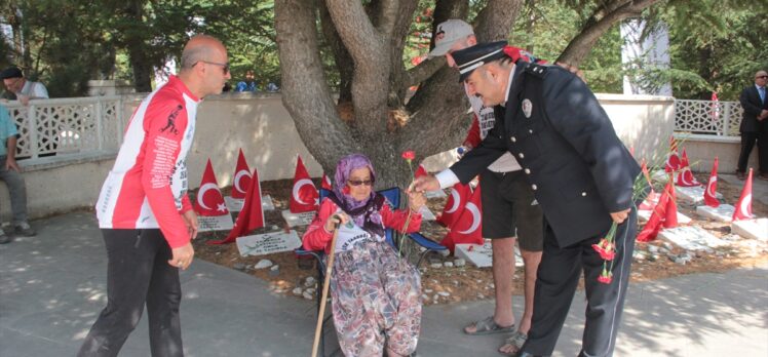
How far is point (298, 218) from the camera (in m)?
7.305
